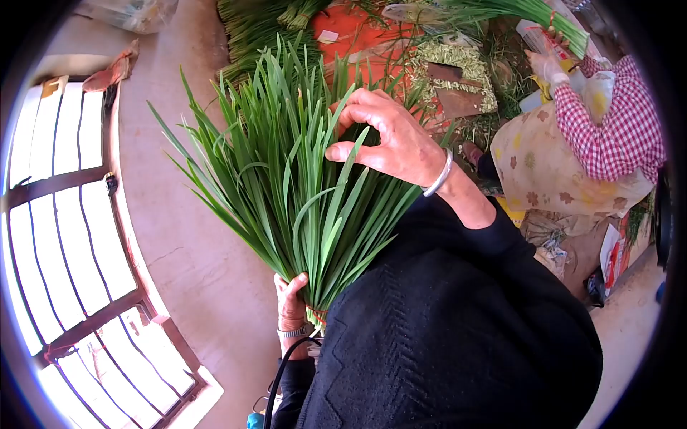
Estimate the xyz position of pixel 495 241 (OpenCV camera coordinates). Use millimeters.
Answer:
(202, 31, 227)

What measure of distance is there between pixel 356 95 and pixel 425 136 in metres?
0.090

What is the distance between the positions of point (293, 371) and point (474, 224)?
0.406 meters

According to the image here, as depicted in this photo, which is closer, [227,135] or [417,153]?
[417,153]

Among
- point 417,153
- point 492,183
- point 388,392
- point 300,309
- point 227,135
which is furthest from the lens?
point 492,183

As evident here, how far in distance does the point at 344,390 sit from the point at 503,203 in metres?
1.019

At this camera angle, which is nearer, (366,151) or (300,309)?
(366,151)

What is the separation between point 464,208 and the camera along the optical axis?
0.710 feet

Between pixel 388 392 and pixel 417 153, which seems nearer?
pixel 388 392

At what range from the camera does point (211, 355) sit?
2.024ft

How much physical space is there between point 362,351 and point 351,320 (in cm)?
6.1

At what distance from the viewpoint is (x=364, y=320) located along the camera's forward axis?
23.0 centimetres

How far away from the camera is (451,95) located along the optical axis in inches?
35.13

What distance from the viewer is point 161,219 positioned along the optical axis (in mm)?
636

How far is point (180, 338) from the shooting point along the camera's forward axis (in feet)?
1.714

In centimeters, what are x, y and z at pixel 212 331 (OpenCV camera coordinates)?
(-50.0, 46.0, 68.8)

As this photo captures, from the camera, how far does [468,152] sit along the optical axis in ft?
3.347

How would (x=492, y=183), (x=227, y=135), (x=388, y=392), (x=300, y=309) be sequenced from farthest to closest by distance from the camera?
(x=492, y=183), (x=300, y=309), (x=227, y=135), (x=388, y=392)

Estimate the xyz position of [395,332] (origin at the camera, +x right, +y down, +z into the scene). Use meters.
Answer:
(0.055, 0.111, 0.185)

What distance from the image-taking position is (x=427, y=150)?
0.613ft

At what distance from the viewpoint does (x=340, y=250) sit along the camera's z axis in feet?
1.073

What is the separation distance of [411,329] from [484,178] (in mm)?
1180

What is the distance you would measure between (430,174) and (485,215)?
3.92 inches
